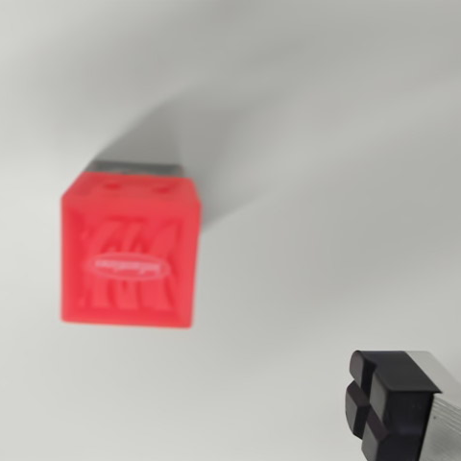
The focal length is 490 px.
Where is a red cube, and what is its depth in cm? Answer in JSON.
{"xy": [132, 215], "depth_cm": 19.1}
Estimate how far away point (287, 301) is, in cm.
31.4
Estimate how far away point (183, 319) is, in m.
0.20
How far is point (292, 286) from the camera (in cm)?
31.2
